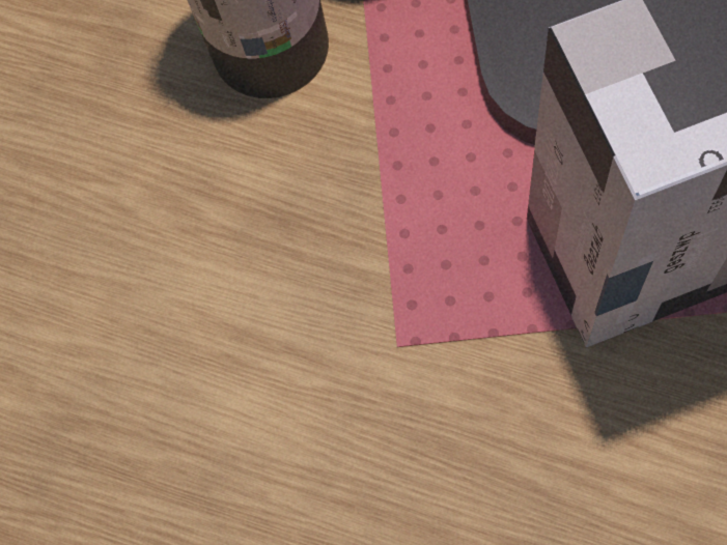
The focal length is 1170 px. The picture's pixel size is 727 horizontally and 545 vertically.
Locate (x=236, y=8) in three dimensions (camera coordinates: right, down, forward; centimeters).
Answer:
(-5.5, -11.4, 50.7)

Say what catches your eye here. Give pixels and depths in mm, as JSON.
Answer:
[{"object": "box", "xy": [668, 145], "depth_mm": 370}]

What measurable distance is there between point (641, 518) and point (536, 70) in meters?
0.219

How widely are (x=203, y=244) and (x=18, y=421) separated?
0.118 meters

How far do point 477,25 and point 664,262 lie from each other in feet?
0.588

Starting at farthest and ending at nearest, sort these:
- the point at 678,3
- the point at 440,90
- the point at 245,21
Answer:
the point at 440,90
the point at 245,21
the point at 678,3

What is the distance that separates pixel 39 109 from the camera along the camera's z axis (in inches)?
23.39

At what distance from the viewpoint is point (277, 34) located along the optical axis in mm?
533

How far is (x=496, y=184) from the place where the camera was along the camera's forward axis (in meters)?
0.557

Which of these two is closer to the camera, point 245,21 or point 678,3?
point 678,3

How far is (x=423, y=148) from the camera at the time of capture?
22.31 inches

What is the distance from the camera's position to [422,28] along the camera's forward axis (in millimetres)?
589

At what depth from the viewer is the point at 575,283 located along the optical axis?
1.633 ft

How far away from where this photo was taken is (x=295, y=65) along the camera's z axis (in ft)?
1.849

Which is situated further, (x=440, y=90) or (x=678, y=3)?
(x=440, y=90)

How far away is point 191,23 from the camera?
1.979ft

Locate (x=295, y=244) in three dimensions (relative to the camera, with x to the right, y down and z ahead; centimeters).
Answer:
(-3.3, -1.4, 55.7)

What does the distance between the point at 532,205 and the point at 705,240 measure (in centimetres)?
10.2
